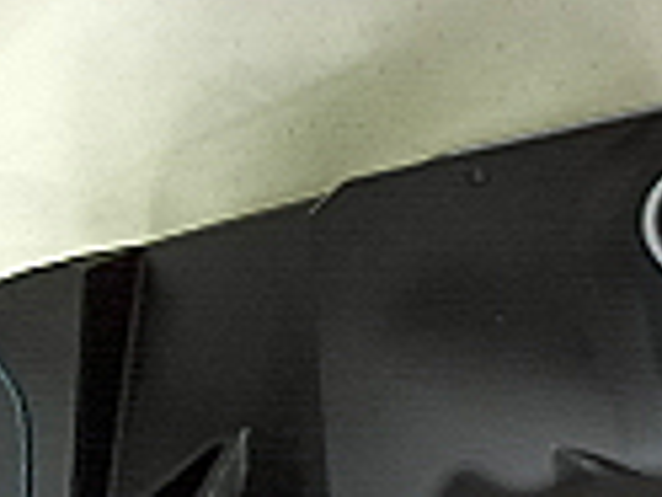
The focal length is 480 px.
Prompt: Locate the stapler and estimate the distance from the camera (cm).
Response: No stapler in this image

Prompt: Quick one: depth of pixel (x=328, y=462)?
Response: Roughly 23.0 cm

